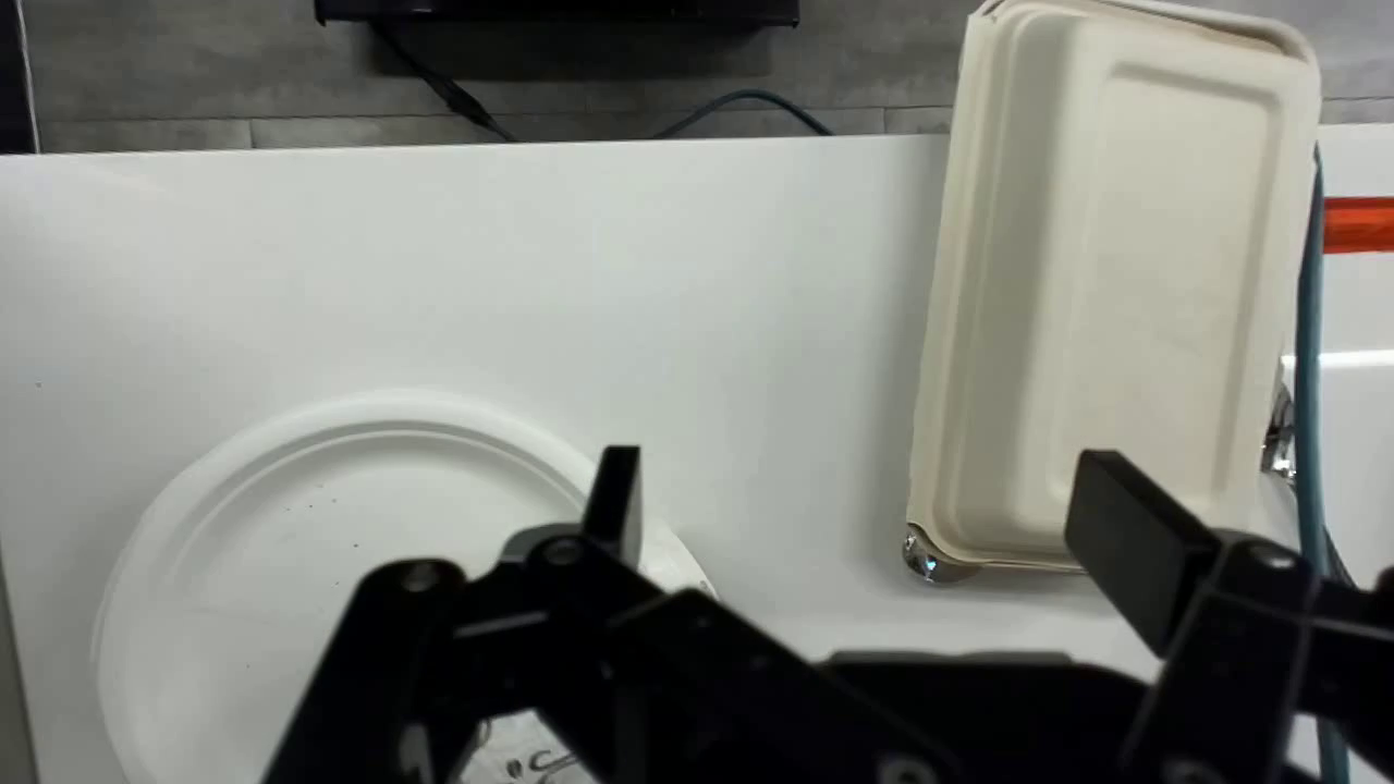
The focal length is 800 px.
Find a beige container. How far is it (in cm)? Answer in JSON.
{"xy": [1144, 284], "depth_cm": 30.2}
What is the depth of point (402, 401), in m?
0.333
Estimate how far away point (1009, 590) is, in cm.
38.5
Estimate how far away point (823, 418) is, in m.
0.365
